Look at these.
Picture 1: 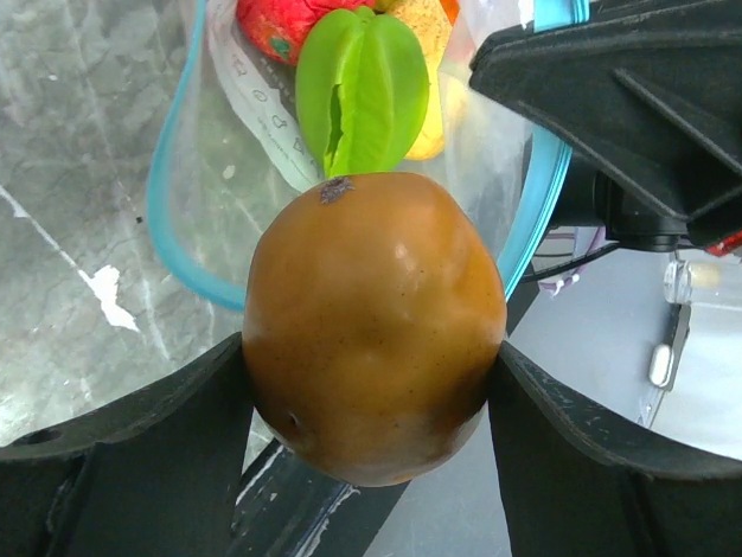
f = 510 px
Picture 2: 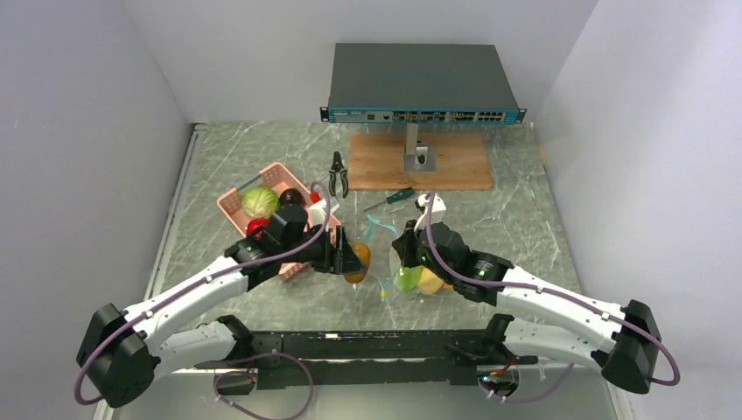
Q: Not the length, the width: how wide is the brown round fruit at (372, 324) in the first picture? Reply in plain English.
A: The breadth of the brown round fruit at (372, 324) in the first picture is about 6.2 centimeters.
